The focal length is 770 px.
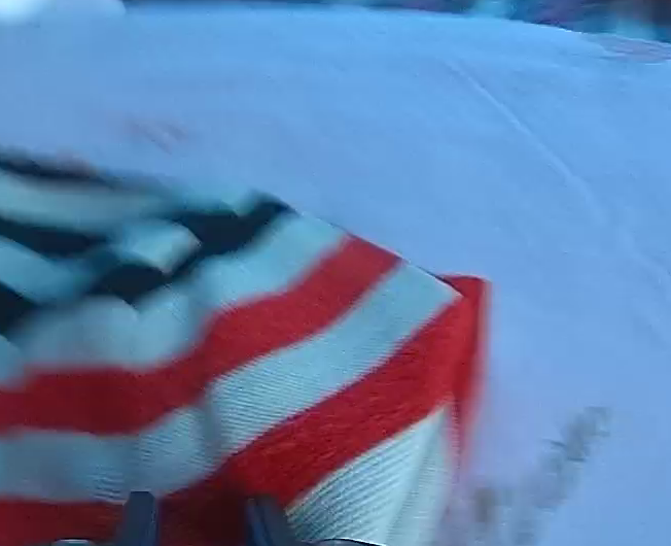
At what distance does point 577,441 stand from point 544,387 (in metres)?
0.019

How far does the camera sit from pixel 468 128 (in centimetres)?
30.6

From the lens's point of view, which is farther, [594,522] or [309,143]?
[309,143]

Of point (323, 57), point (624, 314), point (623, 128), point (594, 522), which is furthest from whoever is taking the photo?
point (323, 57)

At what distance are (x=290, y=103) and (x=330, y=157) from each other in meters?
0.049

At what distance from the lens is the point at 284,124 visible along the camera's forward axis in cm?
32.2

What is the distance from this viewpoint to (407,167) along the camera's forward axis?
0.950 ft

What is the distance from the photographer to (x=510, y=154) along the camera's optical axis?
290 millimetres

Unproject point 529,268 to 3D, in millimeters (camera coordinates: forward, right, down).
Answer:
(244, 63, -2)

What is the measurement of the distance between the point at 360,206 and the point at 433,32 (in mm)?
143

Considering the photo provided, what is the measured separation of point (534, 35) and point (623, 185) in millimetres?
126

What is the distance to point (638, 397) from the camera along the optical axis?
206 millimetres

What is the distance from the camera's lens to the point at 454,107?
1.044 feet

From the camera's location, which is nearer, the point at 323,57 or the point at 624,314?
the point at 624,314

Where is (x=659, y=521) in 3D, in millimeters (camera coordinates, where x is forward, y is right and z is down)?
(177, 85, 61)

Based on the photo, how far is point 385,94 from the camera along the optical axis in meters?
0.331

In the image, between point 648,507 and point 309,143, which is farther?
point 309,143

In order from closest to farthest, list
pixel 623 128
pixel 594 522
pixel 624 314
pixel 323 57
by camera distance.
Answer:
pixel 594 522
pixel 624 314
pixel 623 128
pixel 323 57

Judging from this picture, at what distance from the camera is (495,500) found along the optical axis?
18.7 cm

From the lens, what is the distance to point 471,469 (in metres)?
0.194

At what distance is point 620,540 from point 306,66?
25.8 cm

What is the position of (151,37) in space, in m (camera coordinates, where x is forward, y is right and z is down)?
(0.404, -0.098, -0.132)

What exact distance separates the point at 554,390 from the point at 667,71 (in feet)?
0.653
